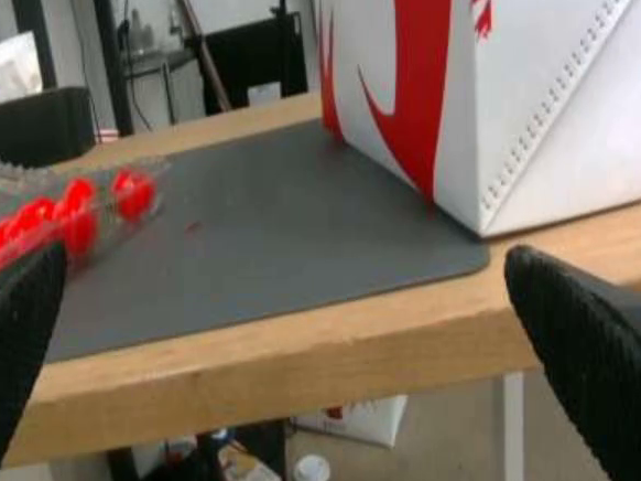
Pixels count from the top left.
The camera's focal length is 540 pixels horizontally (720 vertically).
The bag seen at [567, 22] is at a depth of 24.3 cm.
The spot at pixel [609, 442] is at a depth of 9.8 cm.
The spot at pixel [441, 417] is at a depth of 153.0 cm.
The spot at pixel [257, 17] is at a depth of 268.4 cm.
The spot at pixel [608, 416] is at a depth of 9.7 cm.
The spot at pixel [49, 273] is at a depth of 10.5 cm.
